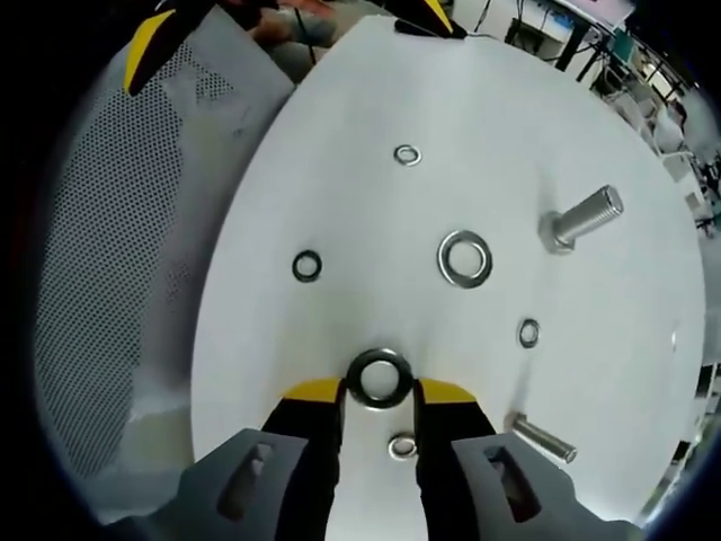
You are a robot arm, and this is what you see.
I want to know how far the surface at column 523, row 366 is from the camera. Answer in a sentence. The camera is 119 millimetres from the surface at column 523, row 366.
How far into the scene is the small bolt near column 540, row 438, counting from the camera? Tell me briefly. Roughly 78 millimetres from the viewpoint.
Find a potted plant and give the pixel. I'd need a view that shows the potted plant, and this one doesn't.
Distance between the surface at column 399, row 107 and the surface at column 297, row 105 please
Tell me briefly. Approximately 88 millimetres.
